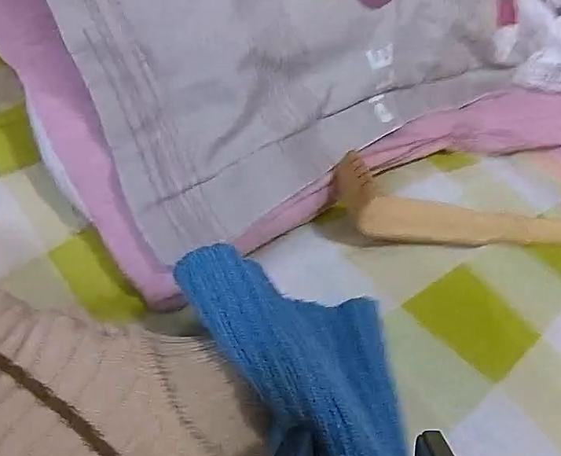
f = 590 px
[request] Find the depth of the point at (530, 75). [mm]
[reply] 452mm
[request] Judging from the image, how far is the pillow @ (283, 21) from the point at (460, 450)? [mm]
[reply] 196mm
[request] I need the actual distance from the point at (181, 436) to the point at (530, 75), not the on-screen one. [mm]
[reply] 421mm
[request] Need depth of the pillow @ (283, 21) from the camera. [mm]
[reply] 253mm
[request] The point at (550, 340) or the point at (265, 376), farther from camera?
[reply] the point at (550, 340)
